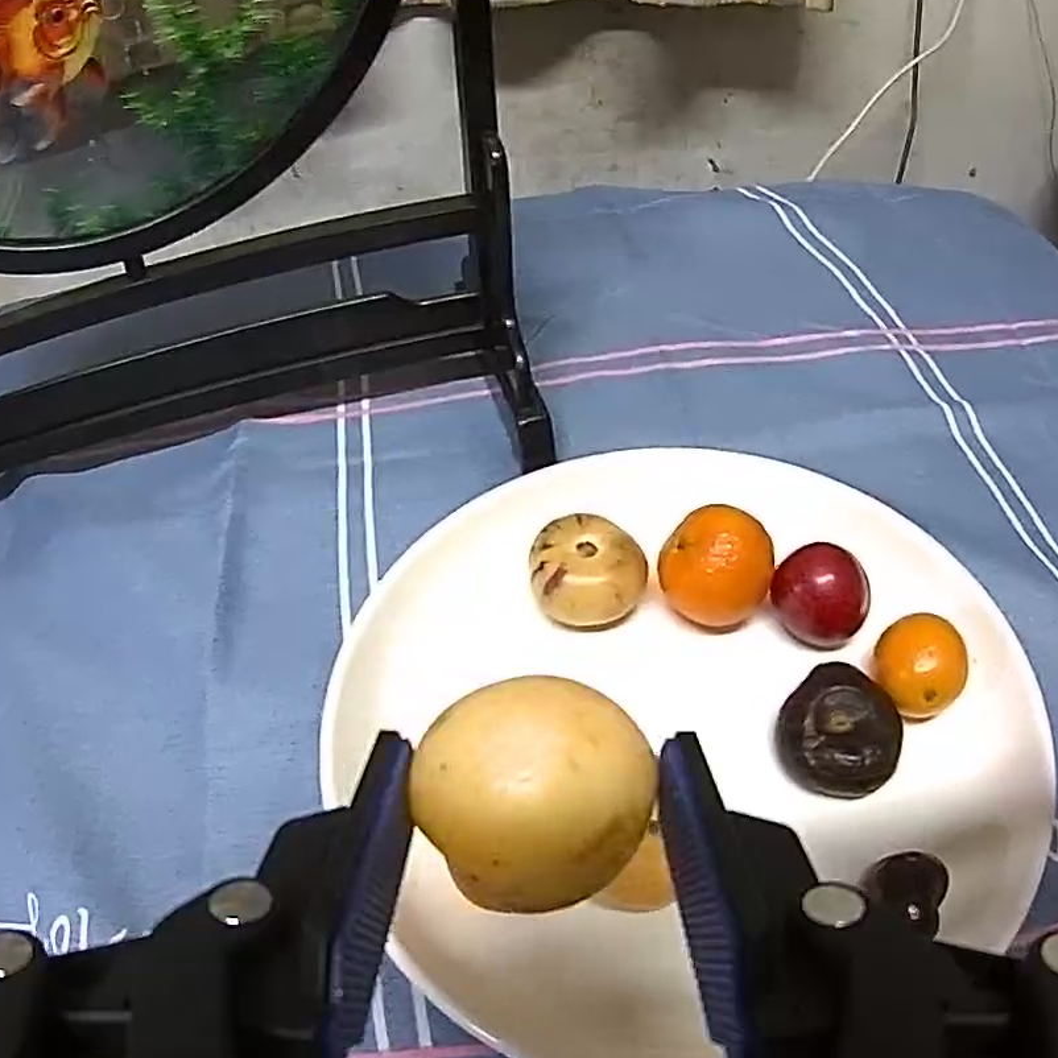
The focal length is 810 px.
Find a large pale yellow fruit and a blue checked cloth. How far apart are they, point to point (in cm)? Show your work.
Large pale yellow fruit: pixel (530, 793), depth ≈ 10.4 cm
Blue checked cloth: pixel (73, 658), depth ≈ 31.6 cm
Offset in the image plane ≈ 20.4 cm
Depth offset = 31.6 − 10.4 = 21.2 cm
Total distance = √(offset in the image plane² + depth offset²) = √(20.4² + 21.2²) = 29.4 cm
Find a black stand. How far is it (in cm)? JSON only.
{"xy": [487, 235], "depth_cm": 36.1}
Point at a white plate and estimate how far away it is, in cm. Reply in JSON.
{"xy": [403, 632], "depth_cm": 29.4}
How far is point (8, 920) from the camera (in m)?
0.234
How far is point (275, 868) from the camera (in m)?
0.087
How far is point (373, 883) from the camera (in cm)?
9.0
